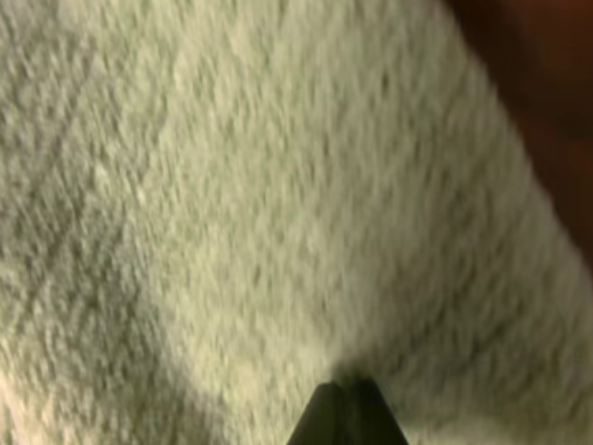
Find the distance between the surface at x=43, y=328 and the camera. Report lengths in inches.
4.1 in, roughly.
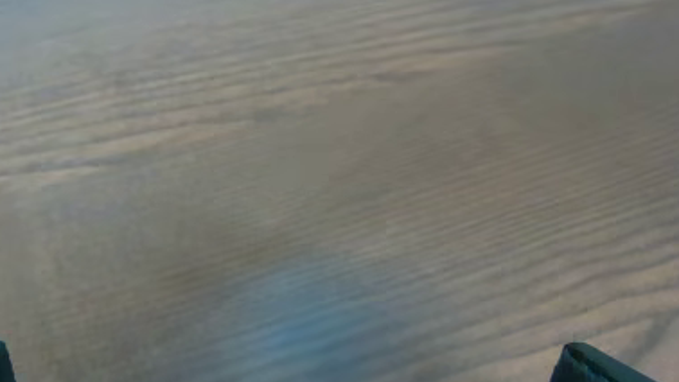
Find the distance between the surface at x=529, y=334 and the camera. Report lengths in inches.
9.8 in, roughly.
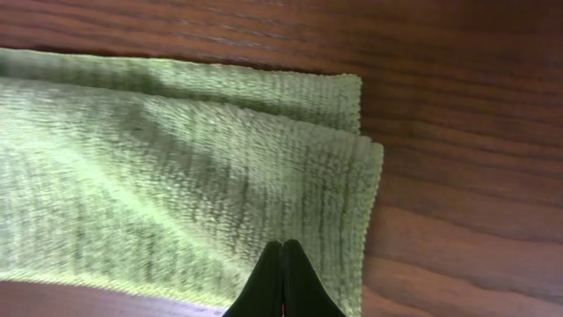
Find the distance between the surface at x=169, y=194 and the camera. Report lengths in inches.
4.5 in, roughly.
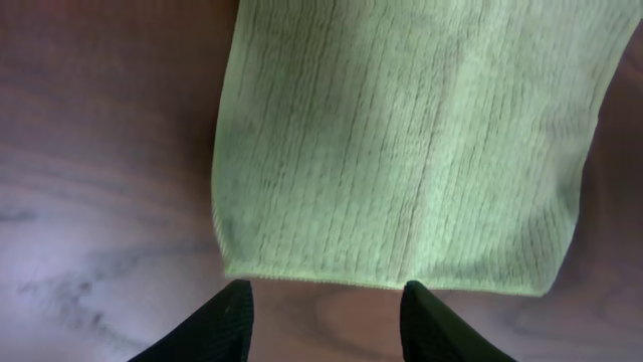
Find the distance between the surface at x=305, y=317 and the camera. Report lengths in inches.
7.5 in, roughly.
